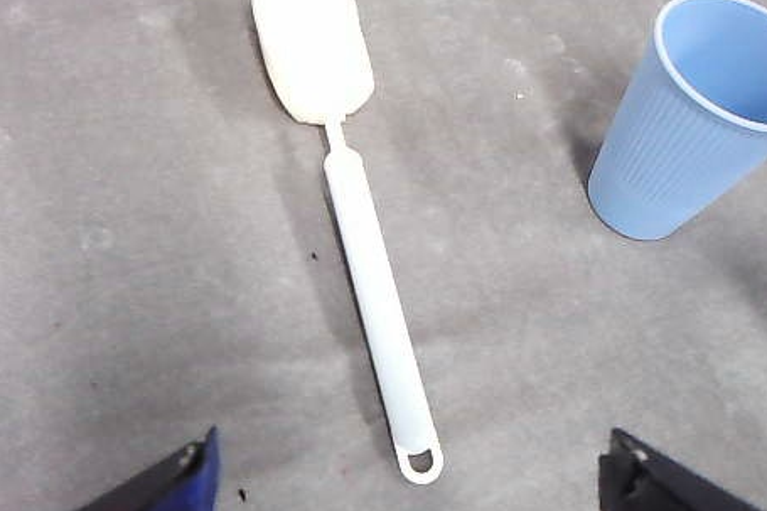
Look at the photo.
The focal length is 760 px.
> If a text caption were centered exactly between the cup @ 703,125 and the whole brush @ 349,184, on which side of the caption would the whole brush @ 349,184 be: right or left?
left
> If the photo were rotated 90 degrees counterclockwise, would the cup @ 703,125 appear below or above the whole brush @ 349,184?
above
